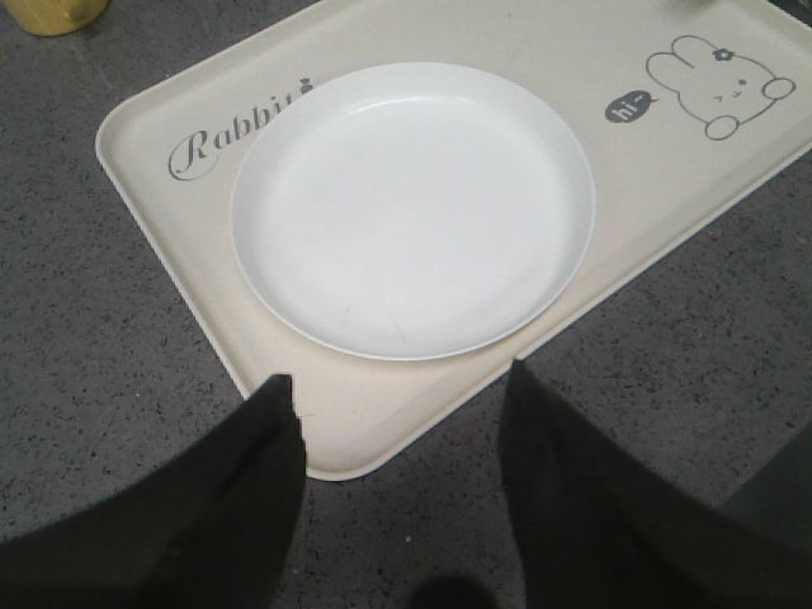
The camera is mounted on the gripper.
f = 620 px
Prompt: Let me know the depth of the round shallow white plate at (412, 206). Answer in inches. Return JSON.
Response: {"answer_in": 13.1}

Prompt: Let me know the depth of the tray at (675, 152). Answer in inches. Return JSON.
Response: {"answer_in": 13.3}

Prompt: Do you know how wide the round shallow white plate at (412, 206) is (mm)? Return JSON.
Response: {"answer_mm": 182}

